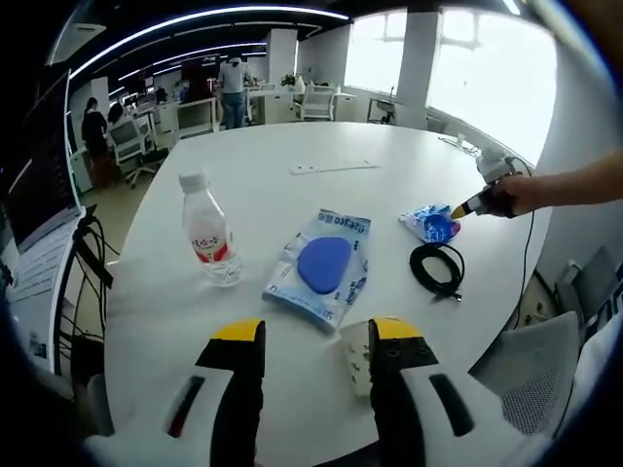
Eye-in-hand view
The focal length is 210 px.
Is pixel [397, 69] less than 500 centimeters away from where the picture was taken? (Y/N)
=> Y
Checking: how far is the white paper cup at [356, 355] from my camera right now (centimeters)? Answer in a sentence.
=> The white paper cup at [356, 355] sits 17.6 centimeters from the camera.
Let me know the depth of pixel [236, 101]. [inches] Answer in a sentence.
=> The depth of pixel [236, 101] is 84.1 inches.
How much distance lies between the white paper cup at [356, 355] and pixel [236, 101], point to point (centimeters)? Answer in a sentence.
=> The straight-line distance between the white paper cup at [356, 355] and pixel [236, 101] is 289.6 centimeters.
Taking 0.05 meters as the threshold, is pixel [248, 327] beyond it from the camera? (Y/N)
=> Y
